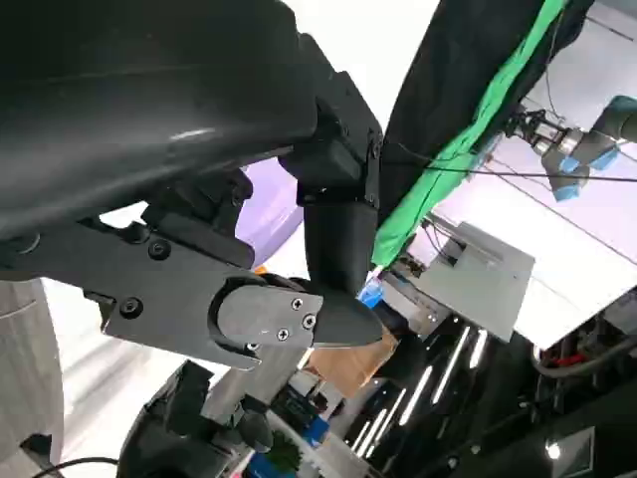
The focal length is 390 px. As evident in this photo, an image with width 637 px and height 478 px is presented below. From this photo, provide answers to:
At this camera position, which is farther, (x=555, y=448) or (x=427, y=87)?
(x=555, y=448)

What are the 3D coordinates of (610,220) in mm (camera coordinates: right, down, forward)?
(1423, -100, 1924)

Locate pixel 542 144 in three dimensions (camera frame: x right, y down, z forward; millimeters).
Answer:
(695, -305, 1234)

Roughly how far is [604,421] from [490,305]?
2.69 meters

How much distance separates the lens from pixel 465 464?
4.47 m

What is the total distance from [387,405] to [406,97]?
669.7 cm

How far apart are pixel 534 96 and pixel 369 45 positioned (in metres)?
1.55

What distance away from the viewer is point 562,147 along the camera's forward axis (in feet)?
3.65

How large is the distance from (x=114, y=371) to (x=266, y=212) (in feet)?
0.72

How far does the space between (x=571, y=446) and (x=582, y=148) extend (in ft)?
10.71

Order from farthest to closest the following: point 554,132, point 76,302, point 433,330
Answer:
point 433,330 → point 554,132 → point 76,302

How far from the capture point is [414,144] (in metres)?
0.87

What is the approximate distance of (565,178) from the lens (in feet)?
4.30

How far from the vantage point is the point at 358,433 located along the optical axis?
6.78 metres

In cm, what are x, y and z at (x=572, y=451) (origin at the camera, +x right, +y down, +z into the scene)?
(207.3, 176.6, 322.6)

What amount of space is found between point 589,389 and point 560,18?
167.39 inches

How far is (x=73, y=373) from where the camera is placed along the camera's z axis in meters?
0.31

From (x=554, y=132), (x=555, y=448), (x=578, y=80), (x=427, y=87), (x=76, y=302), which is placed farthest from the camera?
(x=555, y=448)

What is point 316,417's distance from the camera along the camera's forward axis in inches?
264.88

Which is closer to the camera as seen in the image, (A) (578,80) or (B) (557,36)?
(B) (557,36)

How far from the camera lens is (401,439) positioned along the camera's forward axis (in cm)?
639.7

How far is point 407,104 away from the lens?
2.705 feet
